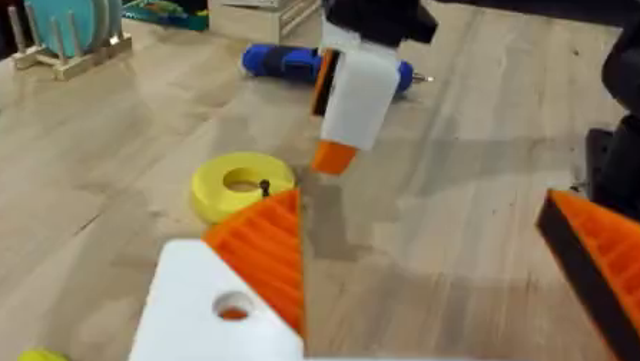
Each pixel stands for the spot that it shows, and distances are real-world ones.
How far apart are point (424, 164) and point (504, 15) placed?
0.507 meters

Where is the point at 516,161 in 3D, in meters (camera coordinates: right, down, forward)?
(0.195, -0.019, 0.526)

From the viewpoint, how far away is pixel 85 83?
624mm

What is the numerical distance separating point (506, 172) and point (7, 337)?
43.5cm

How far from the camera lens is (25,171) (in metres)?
0.476

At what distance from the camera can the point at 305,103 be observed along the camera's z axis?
0.607m

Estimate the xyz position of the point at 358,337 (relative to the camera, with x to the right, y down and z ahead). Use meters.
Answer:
(0.025, 0.103, 0.346)

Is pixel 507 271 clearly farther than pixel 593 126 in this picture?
No

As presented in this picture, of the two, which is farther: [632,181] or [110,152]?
[110,152]

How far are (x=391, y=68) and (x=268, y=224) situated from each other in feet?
0.640

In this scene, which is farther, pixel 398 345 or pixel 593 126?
pixel 593 126

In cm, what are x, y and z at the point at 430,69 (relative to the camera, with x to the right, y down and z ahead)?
(14.6, -14.8, 70.0)

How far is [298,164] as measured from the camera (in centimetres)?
50.5

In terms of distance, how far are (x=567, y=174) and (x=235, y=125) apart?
33.7 centimetres

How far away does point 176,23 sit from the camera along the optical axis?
31.06 inches

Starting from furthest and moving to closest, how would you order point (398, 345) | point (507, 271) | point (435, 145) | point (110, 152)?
point (435, 145)
point (110, 152)
point (507, 271)
point (398, 345)

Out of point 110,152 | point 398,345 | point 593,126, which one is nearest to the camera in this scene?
point 398,345

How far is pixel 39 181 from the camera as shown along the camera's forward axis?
0.465 m

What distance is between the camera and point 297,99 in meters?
0.613

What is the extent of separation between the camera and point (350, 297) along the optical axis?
0.374 metres

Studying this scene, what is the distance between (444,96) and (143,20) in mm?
481

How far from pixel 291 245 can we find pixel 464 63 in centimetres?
61.6

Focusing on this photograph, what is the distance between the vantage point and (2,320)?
34.1 centimetres
